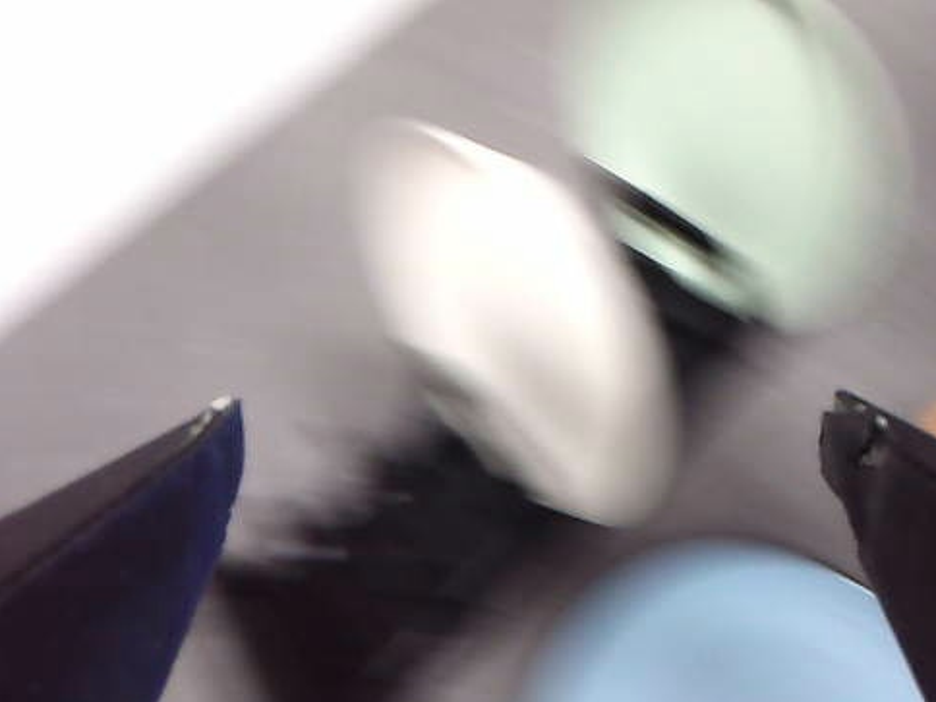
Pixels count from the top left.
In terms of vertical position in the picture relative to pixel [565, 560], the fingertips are further up.
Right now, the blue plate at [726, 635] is 13.3 inches from the gripper tips.
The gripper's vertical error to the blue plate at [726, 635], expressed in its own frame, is 9.7 inches down.
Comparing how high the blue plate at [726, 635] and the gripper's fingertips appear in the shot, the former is lower.
